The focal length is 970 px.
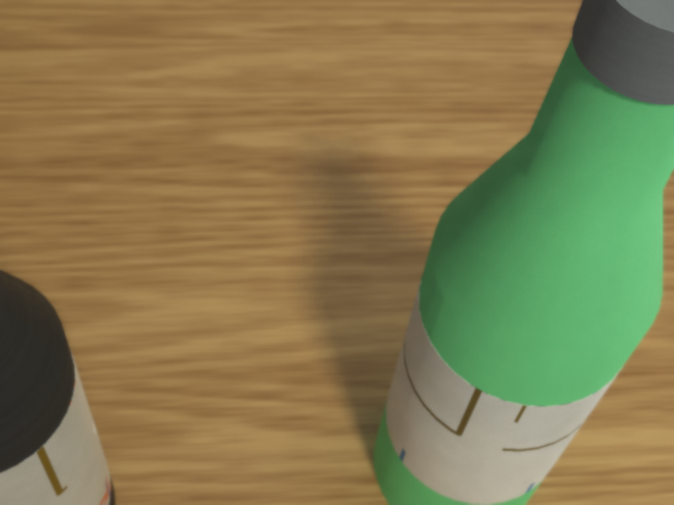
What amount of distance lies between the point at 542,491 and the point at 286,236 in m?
0.148

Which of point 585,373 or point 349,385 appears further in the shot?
point 349,385

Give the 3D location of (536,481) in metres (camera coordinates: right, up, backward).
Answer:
(0.064, -0.073, -0.311)

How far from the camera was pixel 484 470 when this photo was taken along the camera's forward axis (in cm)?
29.1

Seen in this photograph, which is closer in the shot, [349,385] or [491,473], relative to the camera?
[491,473]

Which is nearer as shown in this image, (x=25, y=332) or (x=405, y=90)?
(x=25, y=332)

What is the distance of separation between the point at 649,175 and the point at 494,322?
0.054 meters

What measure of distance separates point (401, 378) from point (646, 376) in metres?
0.141

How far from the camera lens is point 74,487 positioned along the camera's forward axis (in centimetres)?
28.8

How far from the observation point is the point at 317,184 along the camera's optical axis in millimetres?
433

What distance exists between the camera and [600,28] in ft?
0.574

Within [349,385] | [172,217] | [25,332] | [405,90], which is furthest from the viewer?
[405,90]

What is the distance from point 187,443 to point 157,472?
1.5 cm

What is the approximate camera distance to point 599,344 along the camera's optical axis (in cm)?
23.1

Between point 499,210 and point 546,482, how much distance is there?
6.87 inches

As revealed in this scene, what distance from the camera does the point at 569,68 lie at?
0.622 ft

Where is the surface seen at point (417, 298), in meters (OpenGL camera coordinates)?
(0.022, -0.013, -0.271)

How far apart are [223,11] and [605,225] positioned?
324mm

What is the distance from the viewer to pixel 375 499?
35.5 centimetres

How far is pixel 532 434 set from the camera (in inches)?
10.57

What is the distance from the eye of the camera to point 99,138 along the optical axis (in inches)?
17.23

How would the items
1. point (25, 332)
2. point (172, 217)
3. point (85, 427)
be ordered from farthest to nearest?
point (172, 217) > point (85, 427) > point (25, 332)

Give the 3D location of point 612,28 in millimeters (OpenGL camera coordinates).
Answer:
(49, 40, -172)
